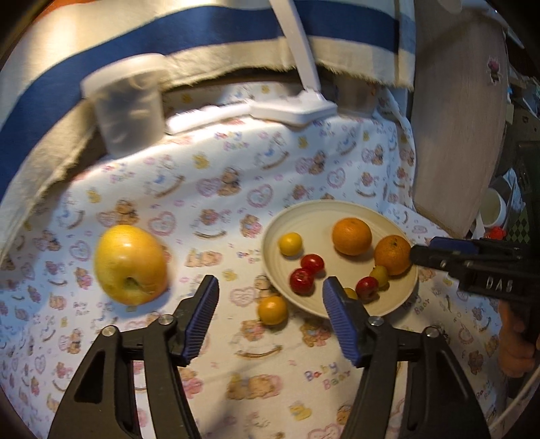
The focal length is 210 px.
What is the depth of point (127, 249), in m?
0.165
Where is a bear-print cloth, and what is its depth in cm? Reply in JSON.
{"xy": [207, 191], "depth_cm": 23.7}
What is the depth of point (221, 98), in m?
0.277
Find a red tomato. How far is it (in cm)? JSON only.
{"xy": [300, 281], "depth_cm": 20.2}
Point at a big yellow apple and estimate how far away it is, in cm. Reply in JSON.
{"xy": [130, 265], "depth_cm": 16.5}
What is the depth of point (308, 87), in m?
0.271
